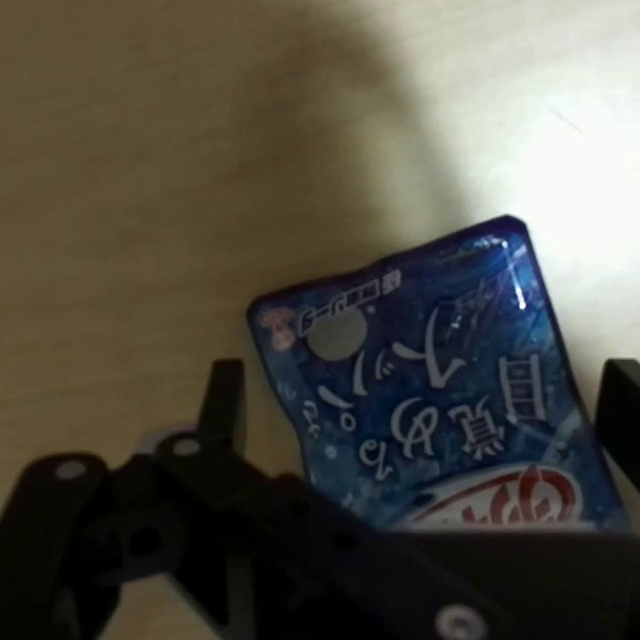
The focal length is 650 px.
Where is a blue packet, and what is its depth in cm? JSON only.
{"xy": [412, 349], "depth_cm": 18.5}
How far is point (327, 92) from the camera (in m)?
0.200
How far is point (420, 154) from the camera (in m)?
0.194
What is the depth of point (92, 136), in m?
0.210
